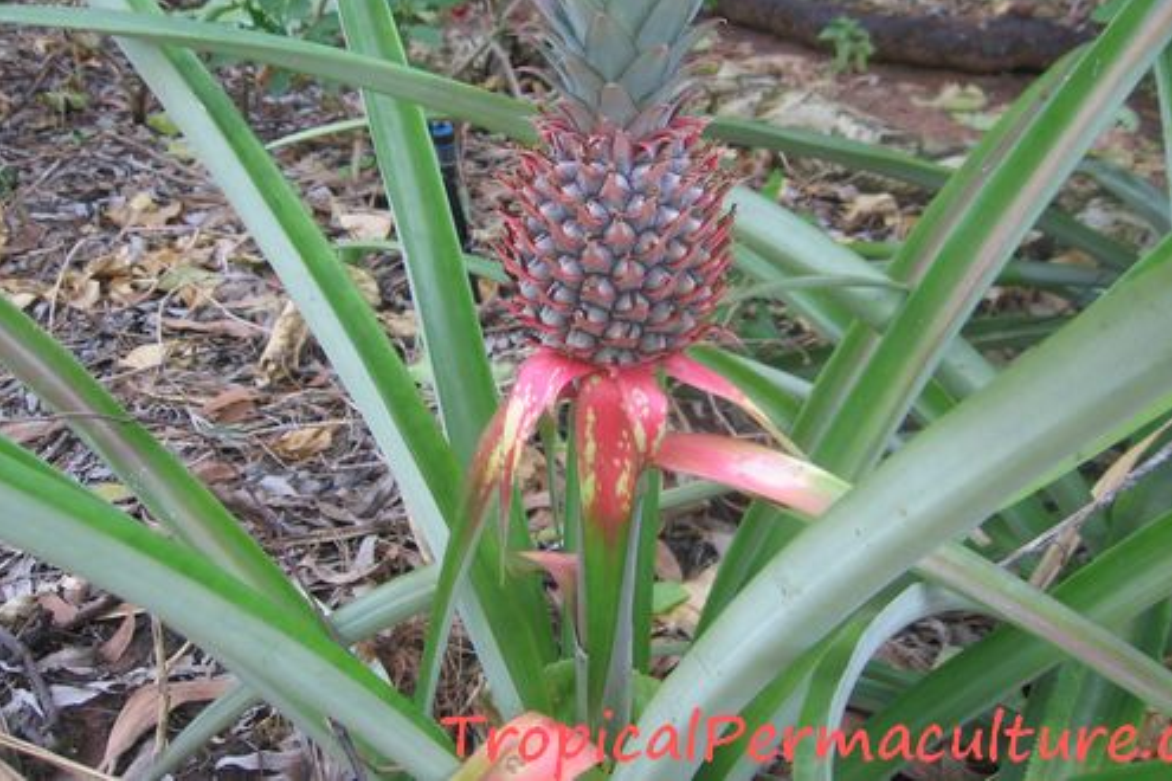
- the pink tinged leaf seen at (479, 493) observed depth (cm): 68.6
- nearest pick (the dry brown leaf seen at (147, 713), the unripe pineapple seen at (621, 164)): unripe pineapple
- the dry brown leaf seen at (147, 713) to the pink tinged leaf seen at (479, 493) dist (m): 0.407
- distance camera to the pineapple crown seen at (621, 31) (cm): 69.0
